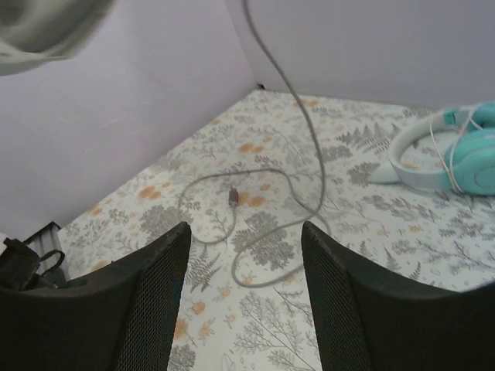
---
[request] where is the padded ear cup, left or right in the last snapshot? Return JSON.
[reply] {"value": "right"}
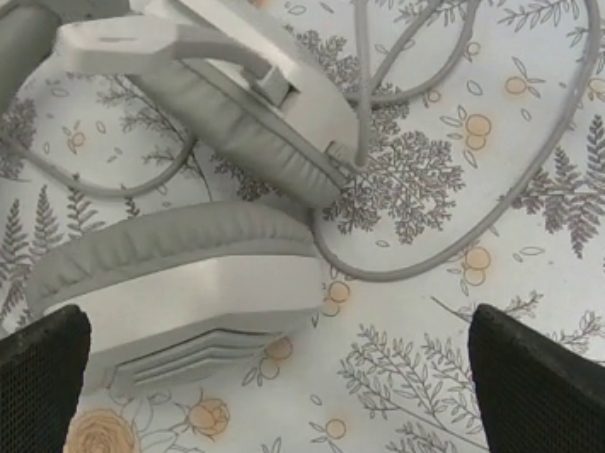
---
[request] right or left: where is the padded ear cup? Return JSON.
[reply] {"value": "left"}
